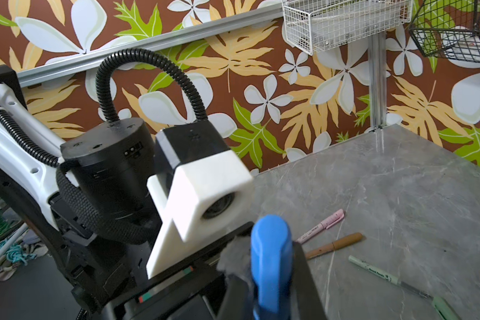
the green pen at column 440, row 303 left/right of gripper: right
the brown pen at column 351, row 238 left-right relation to gripper: right
tool-frame planar gripper move to the blue pen cap at column 272, row 236: 0.1 inches to the right, 1.0 inches up
the brown pen at column 351, row 238 forward distance from tips along the approach axis: 9.8 inches
